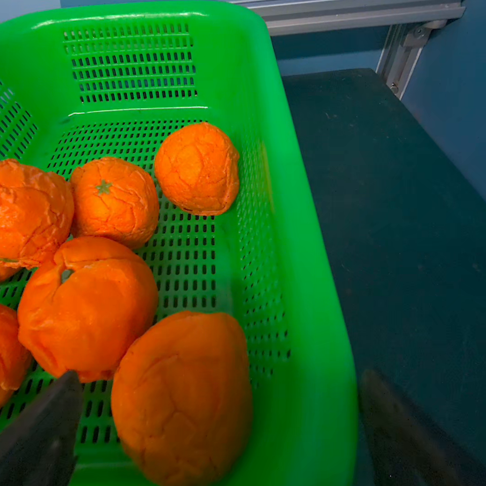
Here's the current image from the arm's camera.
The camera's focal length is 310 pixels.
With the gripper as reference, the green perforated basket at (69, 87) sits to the left.
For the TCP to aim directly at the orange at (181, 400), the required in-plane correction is 14 mm to the left and 26 mm down.
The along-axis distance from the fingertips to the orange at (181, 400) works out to 15 mm.
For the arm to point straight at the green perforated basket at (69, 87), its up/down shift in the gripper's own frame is 58 mm up.
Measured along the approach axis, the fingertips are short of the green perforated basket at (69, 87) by 277 mm.
